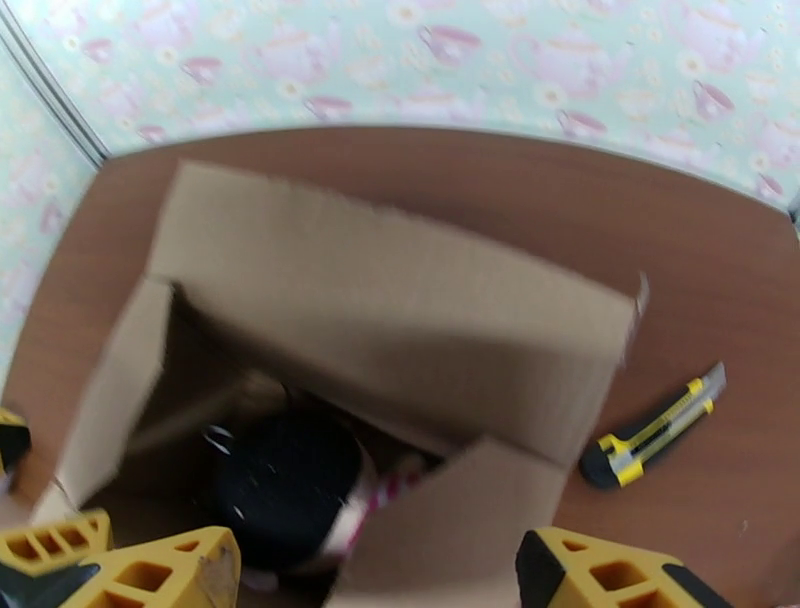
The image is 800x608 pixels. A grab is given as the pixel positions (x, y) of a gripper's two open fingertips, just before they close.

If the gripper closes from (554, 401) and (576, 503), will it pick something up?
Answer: No

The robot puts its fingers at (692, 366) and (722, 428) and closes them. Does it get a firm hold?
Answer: No

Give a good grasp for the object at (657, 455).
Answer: [[633, 411], [657, 467]]

